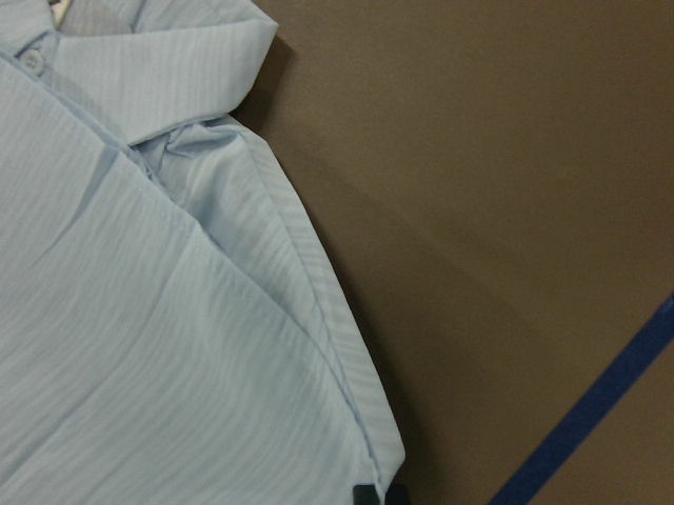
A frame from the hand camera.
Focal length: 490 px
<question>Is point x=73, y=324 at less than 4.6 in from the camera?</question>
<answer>No</answer>
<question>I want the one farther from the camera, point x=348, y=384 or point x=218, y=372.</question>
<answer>Point x=218, y=372</answer>
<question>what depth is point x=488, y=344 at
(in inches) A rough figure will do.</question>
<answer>Around 7 in</answer>
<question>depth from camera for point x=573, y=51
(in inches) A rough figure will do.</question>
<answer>Around 7 in</answer>
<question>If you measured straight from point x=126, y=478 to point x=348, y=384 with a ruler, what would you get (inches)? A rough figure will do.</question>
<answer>Around 4 in</answer>
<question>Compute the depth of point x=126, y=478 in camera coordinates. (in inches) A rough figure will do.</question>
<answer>Around 8 in</answer>
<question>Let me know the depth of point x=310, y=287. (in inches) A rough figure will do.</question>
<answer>Around 7 in</answer>
